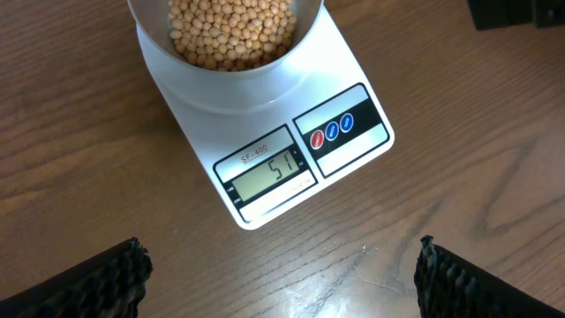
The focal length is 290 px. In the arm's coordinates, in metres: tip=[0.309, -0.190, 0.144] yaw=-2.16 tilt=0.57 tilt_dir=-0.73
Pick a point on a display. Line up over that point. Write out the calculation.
Display: at (271, 172)
Spot straight below the gripper: (267, 220)
Error right in the picture ≈ 0.002 m
Error up in the picture ≈ 0.038 m
Picture right, in the arm's axes = (cos(yaw), sin(yaw)) = (cos(-2.16), sin(-2.16)) = (-0.556, -0.831)
Picture up, in the arm's axes = (-sin(yaw), cos(yaw)) = (0.831, -0.556)
Move = error right * picture right + error up * picture up = 0.002 * (-0.556, -0.831) + 0.038 * (0.831, -0.556) = (0.030, -0.023) m
New position = tip + move = (0.309, -0.190) + (0.030, -0.023) = (0.339, -0.213) m
Distance to move = sqrt(0.030^2 + (-0.023)^2) = 0.038 m
Already lined up (within 0.02 m)? 0.038 >= 0.02, so no
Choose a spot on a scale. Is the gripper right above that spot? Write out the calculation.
Scale: at (348, 75)
Spot straight below the gripper: (267, 220)
Error right in the picture ≈ 0.063 m
Error up in the picture ≈ 0.119 m
Picture right, in the arm's axes = (cos(yaw), sin(yaw)) = (cos(-2.16), sin(-2.16)) = (-0.556, -0.831)
Picture up, in the arm's axes = (-sin(yaw), cos(yaw)) = (0.831, -0.556)
Move = error right * picture right + error up * picture up = 0.063 * (-0.556, -0.831) + 0.119 * (0.831, -0.556) = (0.064, -0.119) m
New position = tip + move = (0.309, -0.190) + (0.064, -0.119) = (0.373, -0.309) m
Distance to move = sqrt(0.064^2 + (-0.119)^2) = 0.135 m
Lined up (within 0.02 m)? 0.135 >= 0.02, so no
